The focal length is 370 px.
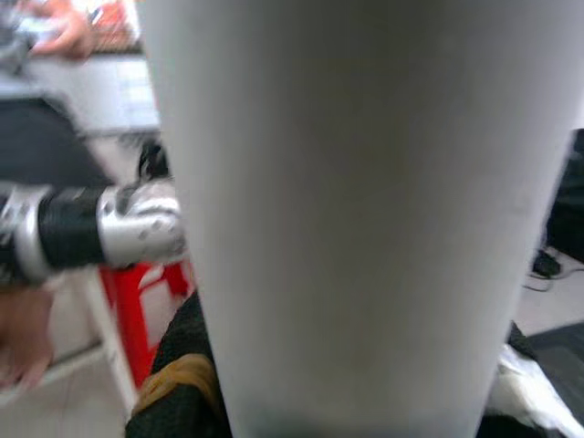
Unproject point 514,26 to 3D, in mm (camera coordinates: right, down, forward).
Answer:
(20, -17, 33)

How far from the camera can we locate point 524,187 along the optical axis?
0.04 meters

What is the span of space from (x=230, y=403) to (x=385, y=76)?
57 mm

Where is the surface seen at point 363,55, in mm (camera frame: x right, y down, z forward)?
(6, -15, 34)

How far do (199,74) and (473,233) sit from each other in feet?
0.12

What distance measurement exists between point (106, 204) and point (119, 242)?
0.03 metres

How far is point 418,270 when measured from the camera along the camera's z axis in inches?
1.76

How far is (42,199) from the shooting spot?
257mm

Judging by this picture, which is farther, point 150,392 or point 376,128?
point 150,392

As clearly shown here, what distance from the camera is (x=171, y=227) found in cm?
25.7

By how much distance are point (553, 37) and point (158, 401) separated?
72 mm

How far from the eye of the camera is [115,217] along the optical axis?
0.819 feet

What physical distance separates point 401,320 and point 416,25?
0.113 ft

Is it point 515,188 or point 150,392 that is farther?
point 150,392

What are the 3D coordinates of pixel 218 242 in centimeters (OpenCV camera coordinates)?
(-1.0, 0.4, 4.9)

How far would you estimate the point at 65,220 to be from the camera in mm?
248

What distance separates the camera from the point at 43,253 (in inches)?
9.65

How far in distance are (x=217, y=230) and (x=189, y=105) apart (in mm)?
16

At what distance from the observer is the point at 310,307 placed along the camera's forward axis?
4.9 centimetres

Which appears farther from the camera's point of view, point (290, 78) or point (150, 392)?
point (150, 392)

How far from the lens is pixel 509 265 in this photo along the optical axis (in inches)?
1.91
